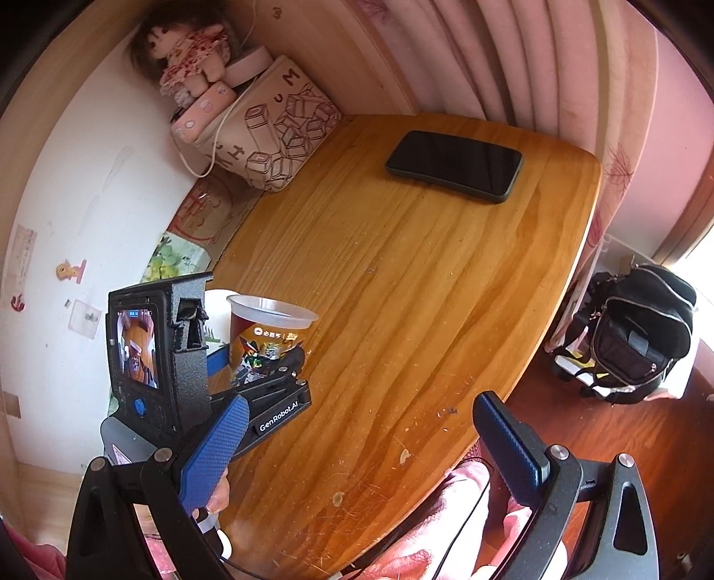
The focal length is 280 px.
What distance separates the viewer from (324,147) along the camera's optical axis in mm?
388

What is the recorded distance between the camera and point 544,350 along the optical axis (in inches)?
29.16

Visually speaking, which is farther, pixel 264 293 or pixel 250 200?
pixel 250 200

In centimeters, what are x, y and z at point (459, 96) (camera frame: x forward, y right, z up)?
(24.4, 12.2, 27.2)

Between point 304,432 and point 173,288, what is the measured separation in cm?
20.6

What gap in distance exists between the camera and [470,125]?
263 millimetres

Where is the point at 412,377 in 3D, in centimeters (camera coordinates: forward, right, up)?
(22.2, 4.2, -5.2)

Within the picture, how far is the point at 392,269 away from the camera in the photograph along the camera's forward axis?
260mm

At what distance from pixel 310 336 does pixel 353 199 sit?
0.17m

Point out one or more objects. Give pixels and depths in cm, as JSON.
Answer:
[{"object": "black phone", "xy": [455, 165], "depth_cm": 24.4}]

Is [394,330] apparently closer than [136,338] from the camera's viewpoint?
No

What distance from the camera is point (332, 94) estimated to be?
13.51 inches

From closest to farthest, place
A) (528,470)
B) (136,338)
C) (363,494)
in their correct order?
(528,470), (136,338), (363,494)

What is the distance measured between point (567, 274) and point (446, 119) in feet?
0.84

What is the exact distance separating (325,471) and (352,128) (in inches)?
18.61

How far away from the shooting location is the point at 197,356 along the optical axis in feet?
0.38

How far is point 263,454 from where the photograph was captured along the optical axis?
27.6 cm

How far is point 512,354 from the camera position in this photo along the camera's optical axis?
0.614ft
